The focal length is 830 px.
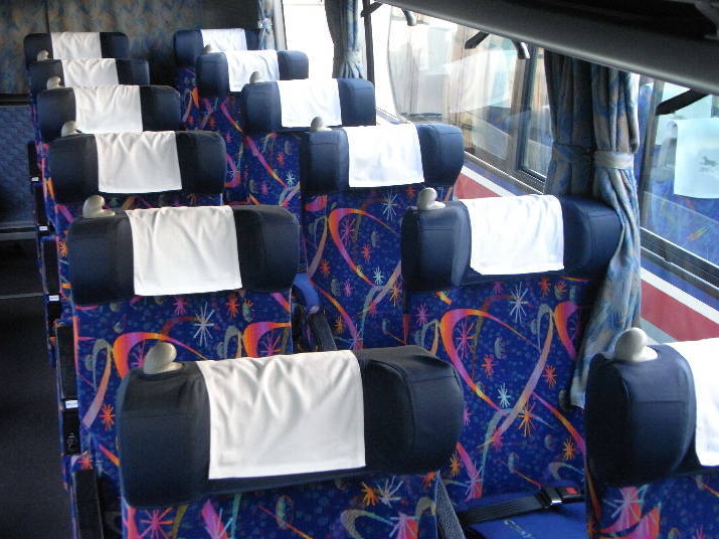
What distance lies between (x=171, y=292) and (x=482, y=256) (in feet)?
2.60

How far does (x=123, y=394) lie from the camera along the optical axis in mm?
1276

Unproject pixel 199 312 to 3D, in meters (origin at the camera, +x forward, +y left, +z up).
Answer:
(2.14, 0.41, -0.11)

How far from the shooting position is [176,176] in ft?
9.42

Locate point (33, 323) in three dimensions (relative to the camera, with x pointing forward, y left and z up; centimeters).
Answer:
(472, 184, -30)

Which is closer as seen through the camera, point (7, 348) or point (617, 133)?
point (617, 133)

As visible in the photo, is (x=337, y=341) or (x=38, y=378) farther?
(x=38, y=378)

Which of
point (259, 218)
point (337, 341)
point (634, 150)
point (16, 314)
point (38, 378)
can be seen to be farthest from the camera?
point (16, 314)

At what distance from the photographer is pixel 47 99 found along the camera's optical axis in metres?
3.64

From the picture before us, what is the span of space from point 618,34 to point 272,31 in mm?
6002

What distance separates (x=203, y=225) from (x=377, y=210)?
103 cm

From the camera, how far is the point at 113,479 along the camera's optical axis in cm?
206

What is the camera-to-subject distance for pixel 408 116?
491cm

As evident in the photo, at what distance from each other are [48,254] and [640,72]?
8.20 ft

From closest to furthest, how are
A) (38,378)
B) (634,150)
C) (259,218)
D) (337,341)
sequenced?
1. (259,218)
2. (634,150)
3. (337,341)
4. (38,378)

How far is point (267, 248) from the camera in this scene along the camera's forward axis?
205 cm

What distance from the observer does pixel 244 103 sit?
12.2 ft

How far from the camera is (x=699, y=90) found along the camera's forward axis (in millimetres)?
1167

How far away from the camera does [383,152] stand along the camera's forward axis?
9.97 feet

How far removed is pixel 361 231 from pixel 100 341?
3.90 ft

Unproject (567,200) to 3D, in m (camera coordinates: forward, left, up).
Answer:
(2.28, -0.57, 0.19)

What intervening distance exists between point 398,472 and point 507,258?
36.4 inches

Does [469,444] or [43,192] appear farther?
[43,192]
